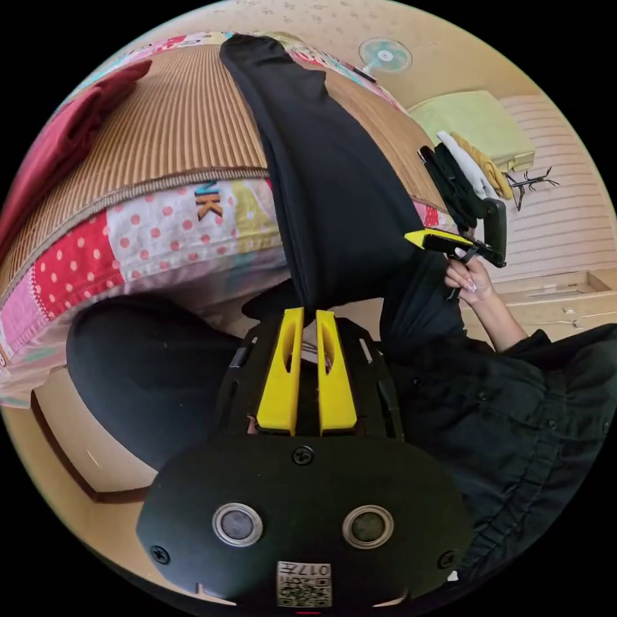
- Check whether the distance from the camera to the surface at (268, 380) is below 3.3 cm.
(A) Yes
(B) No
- B
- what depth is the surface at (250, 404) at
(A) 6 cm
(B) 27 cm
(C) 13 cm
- A
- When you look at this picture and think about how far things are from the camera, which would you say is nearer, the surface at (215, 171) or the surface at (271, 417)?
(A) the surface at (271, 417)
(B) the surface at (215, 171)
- A
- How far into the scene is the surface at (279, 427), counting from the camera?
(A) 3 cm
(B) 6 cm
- B
